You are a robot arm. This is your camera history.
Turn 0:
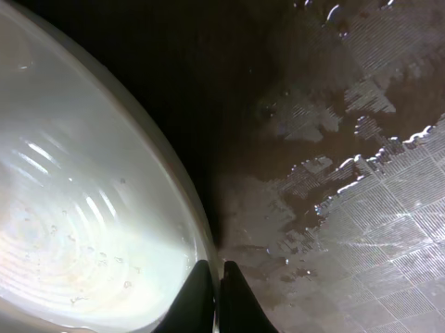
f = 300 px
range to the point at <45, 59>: 8.5 cm
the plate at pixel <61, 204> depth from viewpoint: 11.4 cm
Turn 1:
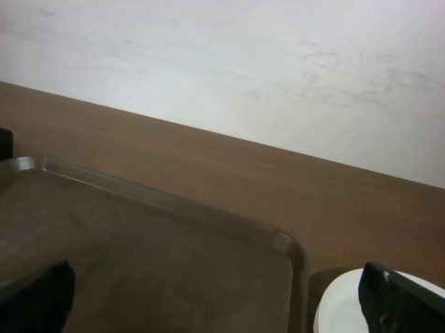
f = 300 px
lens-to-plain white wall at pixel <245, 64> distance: 58.1 cm
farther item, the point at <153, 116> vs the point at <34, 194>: the point at <153, 116>
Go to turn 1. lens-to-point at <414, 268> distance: 38.3 cm
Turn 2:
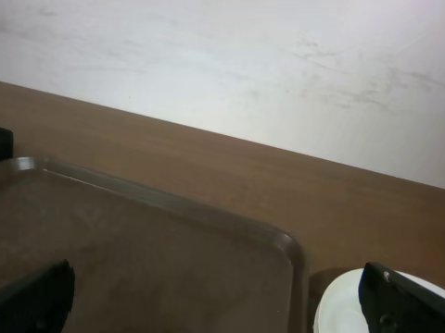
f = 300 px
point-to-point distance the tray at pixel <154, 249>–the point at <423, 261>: 34.8 cm
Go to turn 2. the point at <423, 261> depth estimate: 39.8 cm
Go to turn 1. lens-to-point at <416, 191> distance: 57.9 cm
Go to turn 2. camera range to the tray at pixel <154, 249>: 32.1 cm
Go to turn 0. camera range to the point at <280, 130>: 7.9 cm
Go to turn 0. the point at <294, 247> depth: 9.8 cm
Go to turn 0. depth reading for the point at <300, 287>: 10.6 cm
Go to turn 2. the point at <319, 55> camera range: 54.7 cm
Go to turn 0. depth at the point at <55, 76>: 8.8 cm
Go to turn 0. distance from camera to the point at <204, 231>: 10.0 cm
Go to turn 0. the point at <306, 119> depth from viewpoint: 7.7 cm
